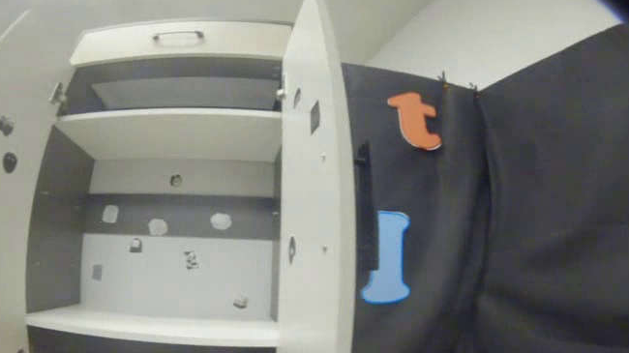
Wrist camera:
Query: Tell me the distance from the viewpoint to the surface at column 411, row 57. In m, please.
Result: 1.989 m
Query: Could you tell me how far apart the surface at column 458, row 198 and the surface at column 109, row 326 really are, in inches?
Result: 44.1 in
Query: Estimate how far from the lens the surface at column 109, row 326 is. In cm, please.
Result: 41.1 cm
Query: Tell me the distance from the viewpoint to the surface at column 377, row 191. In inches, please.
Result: 39.4 in
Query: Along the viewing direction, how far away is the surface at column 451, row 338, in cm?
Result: 91.5 cm
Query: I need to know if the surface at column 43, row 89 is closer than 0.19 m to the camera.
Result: no
